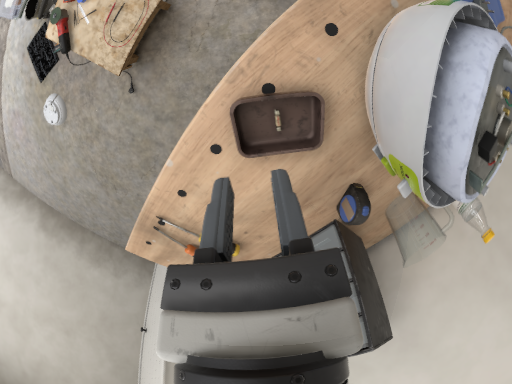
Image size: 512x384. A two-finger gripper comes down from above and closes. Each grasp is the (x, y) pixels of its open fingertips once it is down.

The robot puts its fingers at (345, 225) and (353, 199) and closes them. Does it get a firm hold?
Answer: No

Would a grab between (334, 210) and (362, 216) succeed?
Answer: Yes

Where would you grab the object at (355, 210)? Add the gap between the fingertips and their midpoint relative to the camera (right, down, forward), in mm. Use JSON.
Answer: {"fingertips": [[336, 217], [371, 197]], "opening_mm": 82, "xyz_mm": [190, 30, 349]}

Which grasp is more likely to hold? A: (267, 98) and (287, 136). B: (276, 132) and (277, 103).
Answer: B

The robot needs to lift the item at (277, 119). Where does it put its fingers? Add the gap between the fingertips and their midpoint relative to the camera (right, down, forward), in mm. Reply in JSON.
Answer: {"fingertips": [[266, 118], [288, 118]], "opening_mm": 31, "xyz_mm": [30, -103, 261]}

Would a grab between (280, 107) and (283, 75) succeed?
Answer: Yes

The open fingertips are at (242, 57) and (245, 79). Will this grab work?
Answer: No

